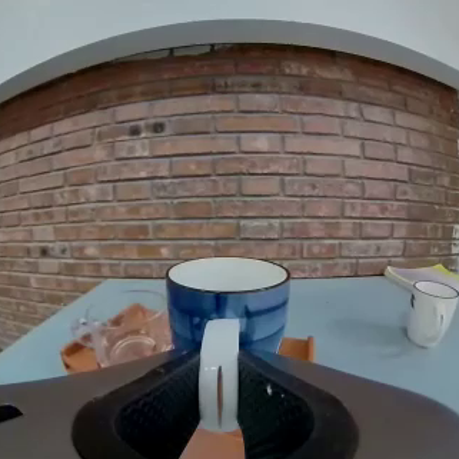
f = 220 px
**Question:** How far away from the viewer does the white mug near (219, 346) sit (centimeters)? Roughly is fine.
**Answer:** 8 centimeters.

